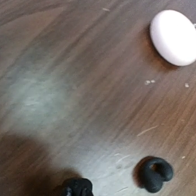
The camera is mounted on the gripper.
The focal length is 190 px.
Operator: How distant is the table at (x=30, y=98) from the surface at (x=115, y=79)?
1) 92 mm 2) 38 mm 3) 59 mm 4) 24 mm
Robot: 3
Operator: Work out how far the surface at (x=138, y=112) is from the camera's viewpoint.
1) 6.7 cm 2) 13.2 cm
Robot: 2
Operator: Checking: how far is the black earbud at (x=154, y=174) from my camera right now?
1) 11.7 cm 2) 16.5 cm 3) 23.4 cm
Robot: 1
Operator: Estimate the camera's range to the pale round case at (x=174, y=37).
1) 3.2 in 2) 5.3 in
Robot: 2
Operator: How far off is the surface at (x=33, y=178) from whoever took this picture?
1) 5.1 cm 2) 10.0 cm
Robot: 2
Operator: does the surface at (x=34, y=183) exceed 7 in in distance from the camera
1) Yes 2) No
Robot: 2
